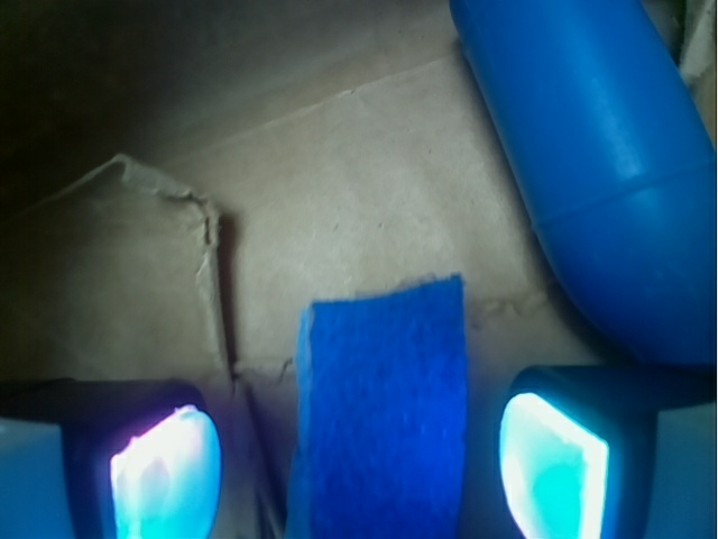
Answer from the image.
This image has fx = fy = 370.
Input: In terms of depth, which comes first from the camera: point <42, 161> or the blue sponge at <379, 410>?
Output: blue sponge at <379, 410>
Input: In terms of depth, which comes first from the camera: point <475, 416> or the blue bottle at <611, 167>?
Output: blue bottle at <611, 167>
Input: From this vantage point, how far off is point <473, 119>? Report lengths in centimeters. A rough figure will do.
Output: 9
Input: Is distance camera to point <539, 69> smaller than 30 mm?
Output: No
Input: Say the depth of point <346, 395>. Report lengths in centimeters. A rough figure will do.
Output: 6
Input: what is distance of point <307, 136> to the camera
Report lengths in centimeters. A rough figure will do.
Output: 9
